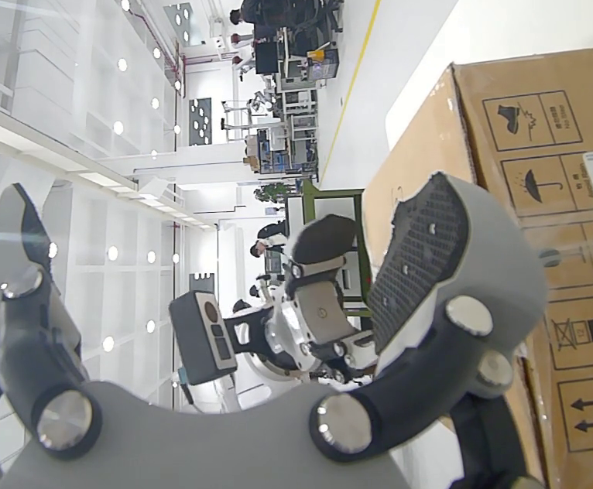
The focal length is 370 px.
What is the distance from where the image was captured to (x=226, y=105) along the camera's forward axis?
6.021 m

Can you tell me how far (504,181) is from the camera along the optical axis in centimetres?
26.6

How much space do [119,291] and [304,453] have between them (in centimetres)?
631.7

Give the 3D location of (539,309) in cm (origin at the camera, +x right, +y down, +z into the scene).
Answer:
(4.9, 1.3, 8.7)

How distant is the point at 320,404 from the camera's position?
6.7cm

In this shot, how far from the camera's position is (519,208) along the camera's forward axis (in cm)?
26.6

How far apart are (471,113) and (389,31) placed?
3.002 meters

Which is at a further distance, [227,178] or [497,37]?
[227,178]

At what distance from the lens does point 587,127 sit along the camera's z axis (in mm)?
268

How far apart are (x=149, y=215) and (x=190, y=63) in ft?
9.607

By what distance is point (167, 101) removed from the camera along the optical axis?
6.248m

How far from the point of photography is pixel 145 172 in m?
5.954

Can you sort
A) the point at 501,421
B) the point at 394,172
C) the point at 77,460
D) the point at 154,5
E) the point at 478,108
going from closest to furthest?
1. the point at 77,460
2. the point at 501,421
3. the point at 478,108
4. the point at 394,172
5. the point at 154,5

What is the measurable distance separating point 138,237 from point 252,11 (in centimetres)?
410.5

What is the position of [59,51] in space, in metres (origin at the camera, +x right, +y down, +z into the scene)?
(-3.061, -2.441, 3.930)

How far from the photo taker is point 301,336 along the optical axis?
0.337 meters

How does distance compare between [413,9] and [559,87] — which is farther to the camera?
[413,9]

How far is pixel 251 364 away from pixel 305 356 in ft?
0.238

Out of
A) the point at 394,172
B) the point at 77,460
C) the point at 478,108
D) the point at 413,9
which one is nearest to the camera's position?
the point at 77,460

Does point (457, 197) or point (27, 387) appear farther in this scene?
point (457, 197)

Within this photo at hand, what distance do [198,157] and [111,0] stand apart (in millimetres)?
2919

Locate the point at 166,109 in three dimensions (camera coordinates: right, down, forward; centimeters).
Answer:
(-241.4, -243.7, 624.7)

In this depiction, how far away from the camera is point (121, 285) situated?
18.705ft
